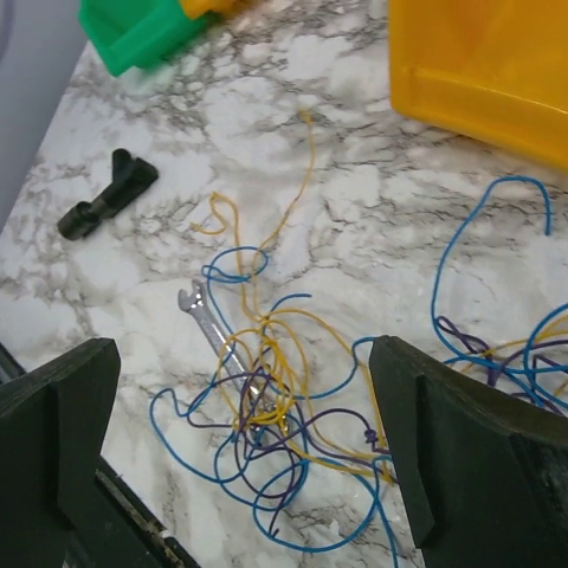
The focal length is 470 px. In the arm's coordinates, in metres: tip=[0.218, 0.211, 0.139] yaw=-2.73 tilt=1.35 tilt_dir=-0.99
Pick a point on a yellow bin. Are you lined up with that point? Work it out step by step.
Yellow bin: at (534, 77)
Where the gripper would land if it went straight down: (399, 400)
Offset right in the image ≈ 0.100 m
Offset up in the image ≈ 0.154 m
Image right, in the arm's axes = (cos(yaw), sin(yaw)) = (cos(-2.73), sin(-2.73)) = (-0.916, -0.400)
Image up, in the arm's axes = (-sin(yaw), cos(yaw)) = (0.400, -0.916)
Move = offset right · image right + offset up · image up = 0.100 · (-0.916, -0.400) + 0.154 · (0.400, -0.916) = (-0.030, -0.181) m
New position = tip + move = (0.218, 0.211) + (-0.030, -0.181) = (0.188, 0.030) m
Distance to move = √((-0.030)² + (-0.181)²) = 0.183 m
Lined up (within 0.02 m)? 0.183 ≥ 0.02, so no
